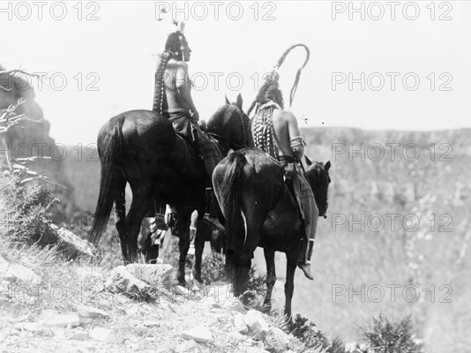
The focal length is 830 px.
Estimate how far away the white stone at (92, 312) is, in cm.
837.5
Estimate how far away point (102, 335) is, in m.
7.887
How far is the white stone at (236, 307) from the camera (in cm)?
963.3
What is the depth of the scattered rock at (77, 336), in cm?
781.2
